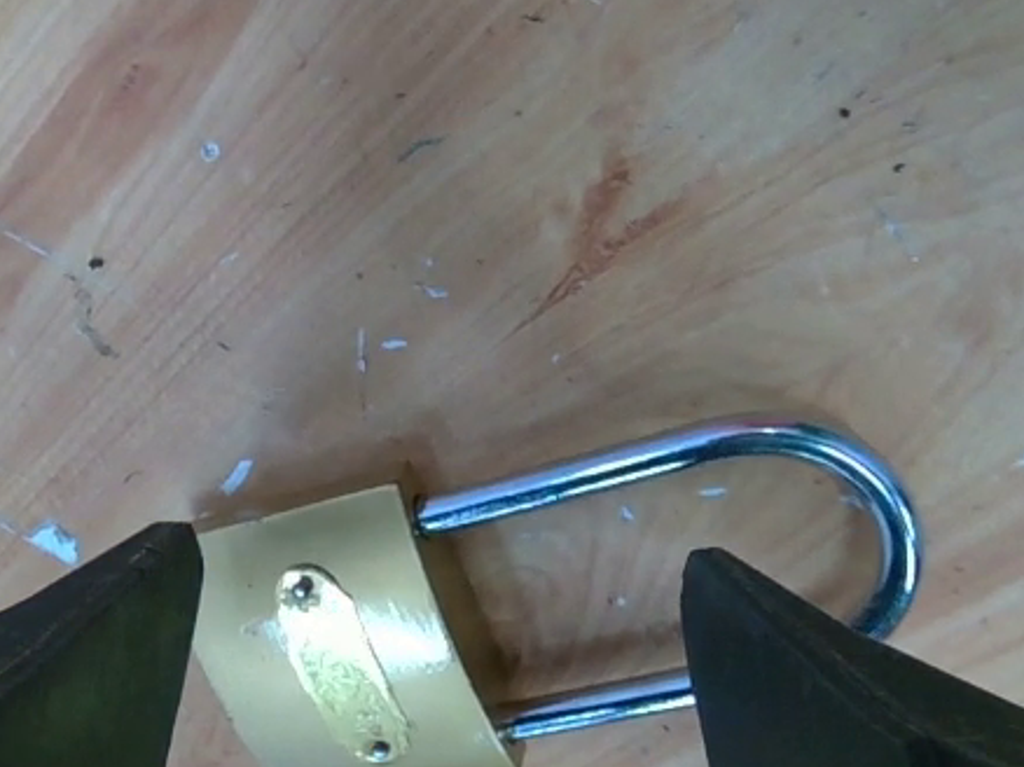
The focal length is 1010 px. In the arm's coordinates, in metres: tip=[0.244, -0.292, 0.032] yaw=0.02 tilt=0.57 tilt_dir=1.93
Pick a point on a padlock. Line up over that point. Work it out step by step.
Padlock: at (347, 646)
Spot straight below the gripper: (451, 535)
Gap right in the image ≈ -0.016 m
Gap up in the image ≈ -0.019 m
Image right, in the arm's axes = (cos(yaw), sin(yaw)) = (cos(0.02), sin(0.02)) = (1.000, 0.020)
Image up, in the arm's axes = (-sin(yaw), cos(yaw)) = (-0.020, 1.000)
Move = gap right · image right + gap up · image up = -0.016 · (1.000, 0.020) + (-0.019) · (-0.020, 1.000) = (-0.016, -0.019) m
New position = tip + move = (0.244, -0.292) + (-0.016, -0.019) = (0.228, -0.311) m
Length of the move = √((-0.016)² + (-0.019)²) = 0.025 m
Lined up before moving (within 0.02 m)? 0.025 ≥ 0.02, so no
